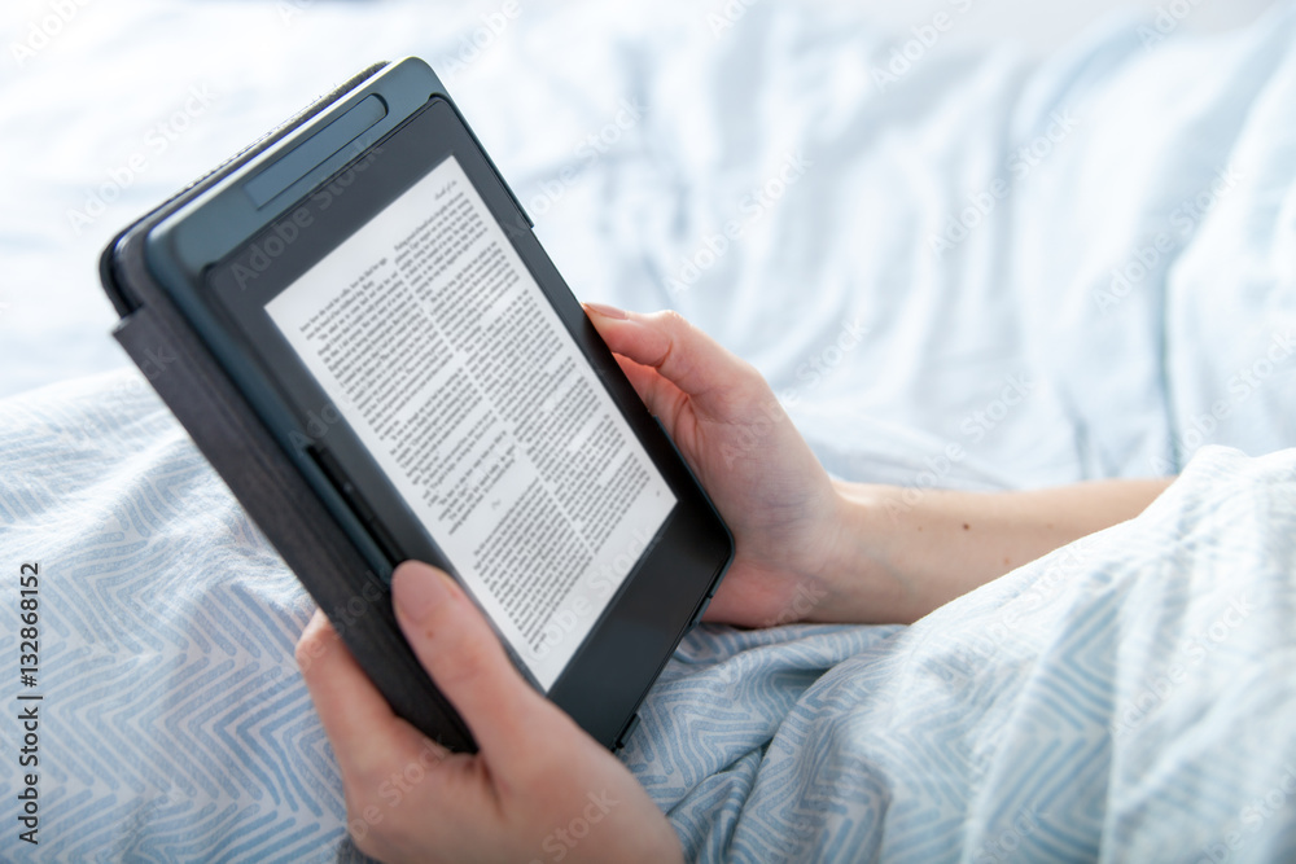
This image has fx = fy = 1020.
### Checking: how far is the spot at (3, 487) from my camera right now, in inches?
I'd say 11.6in.

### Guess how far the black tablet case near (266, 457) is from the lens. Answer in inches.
Close to 9.2in.

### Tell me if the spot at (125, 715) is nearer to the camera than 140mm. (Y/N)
N

